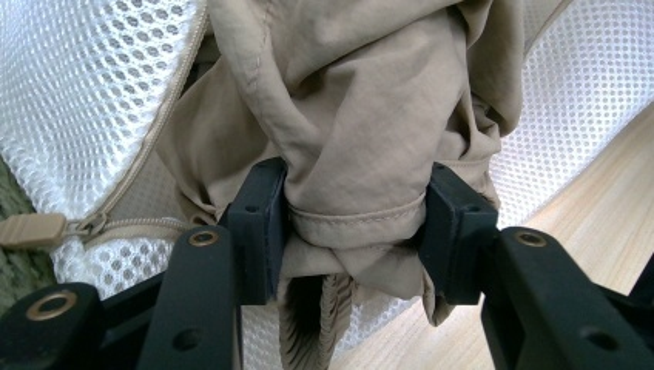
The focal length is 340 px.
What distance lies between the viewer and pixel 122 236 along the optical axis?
0.336ft

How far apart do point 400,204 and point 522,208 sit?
13.9cm

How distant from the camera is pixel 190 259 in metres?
0.06

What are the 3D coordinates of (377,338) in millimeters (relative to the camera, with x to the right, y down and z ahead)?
(24, 74, 160)

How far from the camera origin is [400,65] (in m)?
0.07

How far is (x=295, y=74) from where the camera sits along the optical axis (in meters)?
0.08

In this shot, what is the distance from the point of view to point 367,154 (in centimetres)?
7.8

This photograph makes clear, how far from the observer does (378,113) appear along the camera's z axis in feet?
0.25

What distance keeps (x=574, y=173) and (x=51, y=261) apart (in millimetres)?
241

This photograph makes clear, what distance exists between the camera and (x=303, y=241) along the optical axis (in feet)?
0.30

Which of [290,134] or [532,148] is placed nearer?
[290,134]

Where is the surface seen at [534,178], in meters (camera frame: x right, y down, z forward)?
(0.120, -0.004, 0.193)

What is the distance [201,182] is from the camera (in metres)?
0.12

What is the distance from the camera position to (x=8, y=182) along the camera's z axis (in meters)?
0.11

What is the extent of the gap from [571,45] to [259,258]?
0.688 feet

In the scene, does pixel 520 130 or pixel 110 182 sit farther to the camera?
pixel 520 130

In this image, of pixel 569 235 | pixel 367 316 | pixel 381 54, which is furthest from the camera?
pixel 569 235

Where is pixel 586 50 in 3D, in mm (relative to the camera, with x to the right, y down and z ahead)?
(142, -74, 181)

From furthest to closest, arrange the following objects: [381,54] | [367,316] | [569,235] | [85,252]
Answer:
[569,235]
[367,316]
[85,252]
[381,54]

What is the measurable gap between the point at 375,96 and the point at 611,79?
18.0 cm

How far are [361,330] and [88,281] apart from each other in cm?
10.4

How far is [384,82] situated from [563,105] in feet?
0.55
